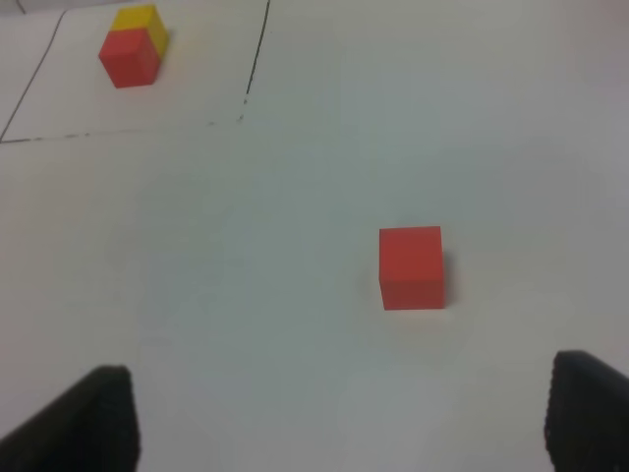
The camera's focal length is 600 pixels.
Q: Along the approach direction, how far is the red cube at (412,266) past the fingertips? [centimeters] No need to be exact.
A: approximately 24 centimeters
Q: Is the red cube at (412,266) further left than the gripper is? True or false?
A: false
